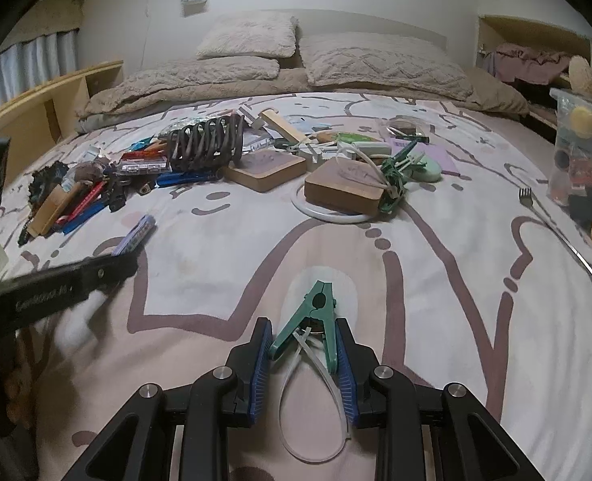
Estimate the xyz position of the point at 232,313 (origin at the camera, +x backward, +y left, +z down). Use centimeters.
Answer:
(-12.6, 3.4, 3.8)

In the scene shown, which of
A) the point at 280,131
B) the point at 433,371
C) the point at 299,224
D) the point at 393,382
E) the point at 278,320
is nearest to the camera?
the point at 393,382

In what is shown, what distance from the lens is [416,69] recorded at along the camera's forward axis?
2.209ft

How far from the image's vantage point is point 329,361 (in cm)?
9.7

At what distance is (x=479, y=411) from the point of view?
0.045 metres

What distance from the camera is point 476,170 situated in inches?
10.91

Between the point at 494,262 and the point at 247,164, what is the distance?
240 mm

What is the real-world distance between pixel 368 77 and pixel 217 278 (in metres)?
0.843

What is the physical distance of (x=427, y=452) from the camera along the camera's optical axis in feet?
0.202

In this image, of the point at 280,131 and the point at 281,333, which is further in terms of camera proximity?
the point at 280,131

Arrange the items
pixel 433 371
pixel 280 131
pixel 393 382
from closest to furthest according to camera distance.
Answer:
pixel 393 382, pixel 433 371, pixel 280 131

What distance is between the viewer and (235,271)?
5.90 inches

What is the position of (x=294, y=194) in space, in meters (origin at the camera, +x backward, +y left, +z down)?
(-0.214, 0.001, -0.040)

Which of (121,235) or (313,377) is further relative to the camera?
(121,235)

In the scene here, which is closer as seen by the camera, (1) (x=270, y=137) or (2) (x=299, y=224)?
(2) (x=299, y=224)

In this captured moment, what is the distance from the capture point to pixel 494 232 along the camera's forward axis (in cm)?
17.0

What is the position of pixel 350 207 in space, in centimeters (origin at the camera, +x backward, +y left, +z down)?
(-18.9, -4.2, -2.6)

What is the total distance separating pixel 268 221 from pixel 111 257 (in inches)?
4.71

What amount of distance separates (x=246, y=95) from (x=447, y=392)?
0.852 meters

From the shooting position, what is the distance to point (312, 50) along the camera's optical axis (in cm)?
76.3

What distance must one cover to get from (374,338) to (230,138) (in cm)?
22.3

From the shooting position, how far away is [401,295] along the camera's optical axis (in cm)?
12.9

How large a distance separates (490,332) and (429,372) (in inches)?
1.96
